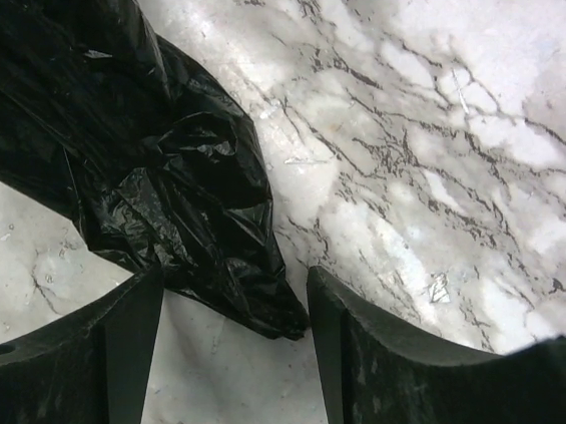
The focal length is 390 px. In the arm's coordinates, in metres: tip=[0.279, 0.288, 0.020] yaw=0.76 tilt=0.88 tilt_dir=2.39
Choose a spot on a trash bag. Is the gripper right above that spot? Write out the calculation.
Trash bag: pixel (57, 93)
Spot straight below the gripper: (233, 275)
Gap right in the image ≈ -0.044 m
Gap up in the image ≈ 0.057 m
Image right, in the arm's axes = (cos(yaw), sin(yaw)) = (cos(0.76), sin(0.76)) = (0.725, 0.689)
Image up, in the arm's axes = (-sin(yaw), cos(yaw)) = (-0.689, 0.725)
Move = gap right × image right + gap up × image up = -0.044 × (0.725, 0.689) + 0.057 × (-0.689, 0.725) = (-0.071, 0.011) m
New position = tip + move = (0.279, 0.288) + (-0.071, 0.011) = (0.208, 0.299) m
Distance to move = √((-0.071)² + 0.011²) = 0.072 m
Lined up (within 0.02 m)? 0.072 ≥ 0.02, so no
